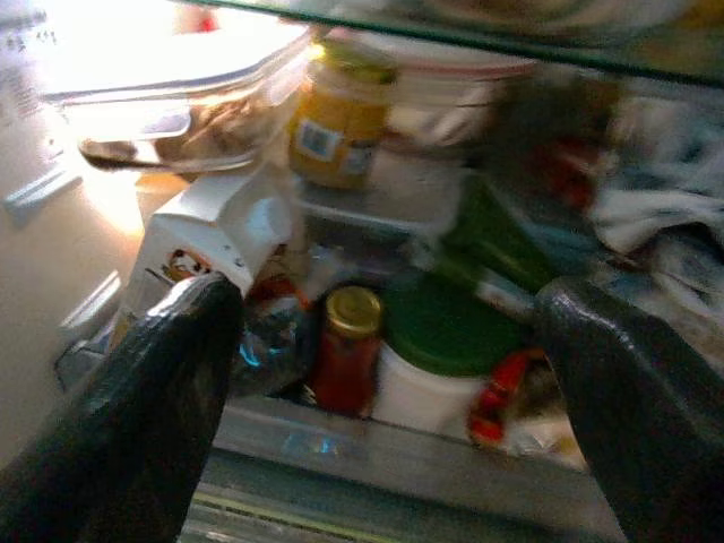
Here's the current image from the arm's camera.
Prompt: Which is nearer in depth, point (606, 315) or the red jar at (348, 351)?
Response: Point (606, 315) sits closer.

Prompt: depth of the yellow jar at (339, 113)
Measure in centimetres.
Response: That's 29.8 centimetres.

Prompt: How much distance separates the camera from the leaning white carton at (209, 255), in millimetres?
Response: Looks like 262 millimetres.

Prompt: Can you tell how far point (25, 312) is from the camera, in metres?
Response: I'd estimate 0.302 metres.

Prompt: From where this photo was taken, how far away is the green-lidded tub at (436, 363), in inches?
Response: The camera is 11.7 inches from the green-lidded tub at (436, 363).

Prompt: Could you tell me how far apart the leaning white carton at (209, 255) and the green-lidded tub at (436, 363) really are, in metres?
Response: I get 0.156 metres.

